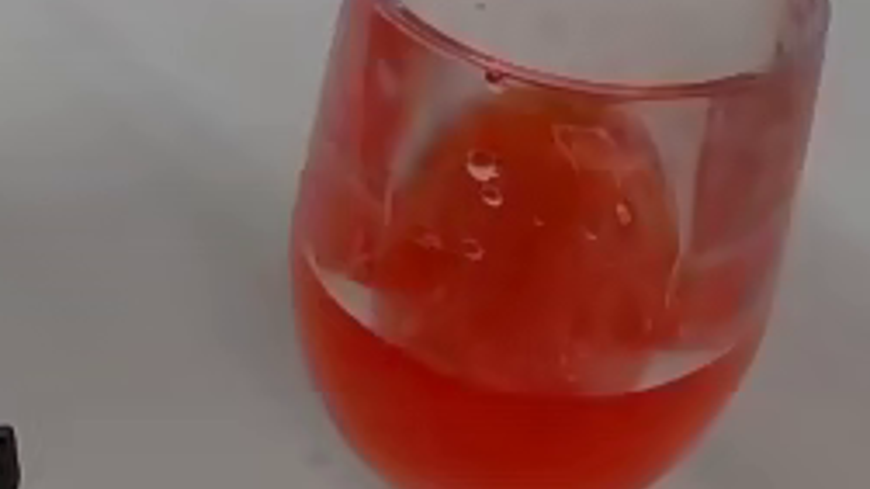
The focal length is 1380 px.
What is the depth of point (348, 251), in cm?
17.5
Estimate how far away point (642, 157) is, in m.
0.158
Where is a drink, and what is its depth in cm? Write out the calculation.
Location: (521, 414)
Opposite edges: (296, 313), (722, 407)
Size in the image = sqrt((722 - 296)^2 + (407 - 313)^2) = 436 px
Physical size: about 5.9 cm
Distance from the camera = focal length * physical size / size in the image = 1380 * 5.9 / 436 = 18.7 cm
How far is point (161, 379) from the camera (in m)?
0.346
